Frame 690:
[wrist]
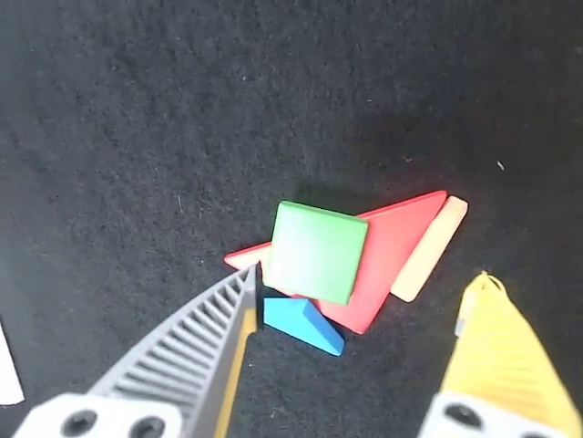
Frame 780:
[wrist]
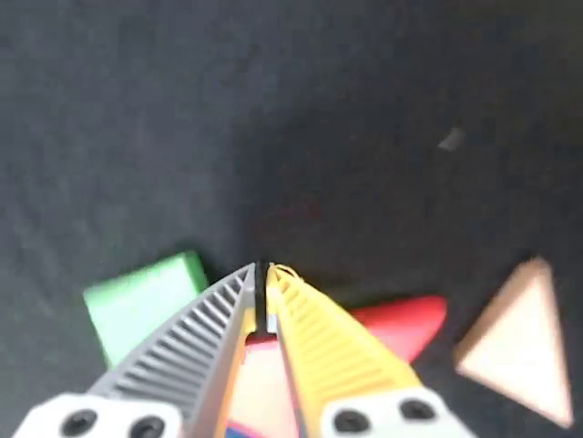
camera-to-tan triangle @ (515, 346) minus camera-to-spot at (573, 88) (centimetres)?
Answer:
It's 2.3 cm farther away.
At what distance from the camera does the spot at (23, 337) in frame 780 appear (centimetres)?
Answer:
It's 14.1 cm away.
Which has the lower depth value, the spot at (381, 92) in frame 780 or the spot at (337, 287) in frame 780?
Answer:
The nearer one is the spot at (381, 92) in frame 780.
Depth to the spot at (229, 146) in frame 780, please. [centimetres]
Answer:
The camera is 10.9 cm from the spot at (229, 146) in frame 780.
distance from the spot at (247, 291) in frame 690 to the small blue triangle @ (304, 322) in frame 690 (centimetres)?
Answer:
Around 6.3 cm.
